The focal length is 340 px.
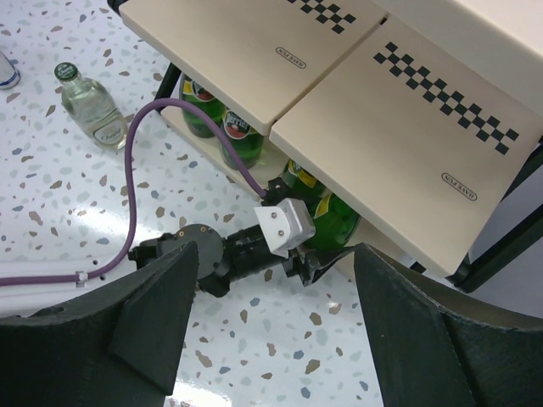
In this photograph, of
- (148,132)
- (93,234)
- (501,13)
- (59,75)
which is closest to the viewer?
(501,13)

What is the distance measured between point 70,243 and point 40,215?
0.071m

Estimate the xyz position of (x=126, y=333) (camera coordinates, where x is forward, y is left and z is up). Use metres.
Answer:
(0.081, 0.037, -0.030)

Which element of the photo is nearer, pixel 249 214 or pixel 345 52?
pixel 345 52

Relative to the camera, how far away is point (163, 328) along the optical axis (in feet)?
0.345

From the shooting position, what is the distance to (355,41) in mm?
397

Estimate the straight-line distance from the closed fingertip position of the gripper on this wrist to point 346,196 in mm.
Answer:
202

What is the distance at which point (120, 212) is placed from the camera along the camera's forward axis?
539mm

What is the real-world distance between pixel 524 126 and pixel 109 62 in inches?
26.85

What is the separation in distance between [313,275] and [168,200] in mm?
290

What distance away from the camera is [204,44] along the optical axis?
372 millimetres

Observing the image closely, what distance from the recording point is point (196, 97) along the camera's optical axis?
0.466 m

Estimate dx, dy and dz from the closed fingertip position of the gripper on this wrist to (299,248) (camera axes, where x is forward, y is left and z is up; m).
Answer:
(0.251, -0.026, -0.030)

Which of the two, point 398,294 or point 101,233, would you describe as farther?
point 101,233

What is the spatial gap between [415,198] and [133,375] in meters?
0.309

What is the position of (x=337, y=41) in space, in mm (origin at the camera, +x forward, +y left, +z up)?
(394, -70, 199)

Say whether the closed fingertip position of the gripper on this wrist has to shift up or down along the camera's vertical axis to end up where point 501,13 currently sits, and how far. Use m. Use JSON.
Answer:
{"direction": "up", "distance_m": 0.101}

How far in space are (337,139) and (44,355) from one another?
0.325 meters

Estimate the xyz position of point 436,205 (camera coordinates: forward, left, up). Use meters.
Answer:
(0.335, -0.159, 0.003)

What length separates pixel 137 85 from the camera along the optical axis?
0.619 metres

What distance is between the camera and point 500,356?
0.171ft

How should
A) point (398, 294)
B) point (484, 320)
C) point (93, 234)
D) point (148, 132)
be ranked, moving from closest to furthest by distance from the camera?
point (484, 320) → point (398, 294) → point (93, 234) → point (148, 132)

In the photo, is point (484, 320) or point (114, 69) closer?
point (484, 320)

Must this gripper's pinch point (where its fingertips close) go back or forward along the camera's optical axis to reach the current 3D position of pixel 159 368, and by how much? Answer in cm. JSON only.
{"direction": "back", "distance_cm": 4.8}

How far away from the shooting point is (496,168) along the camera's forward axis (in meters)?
0.357

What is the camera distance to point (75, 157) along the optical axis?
562 mm

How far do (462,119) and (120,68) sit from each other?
1.946ft
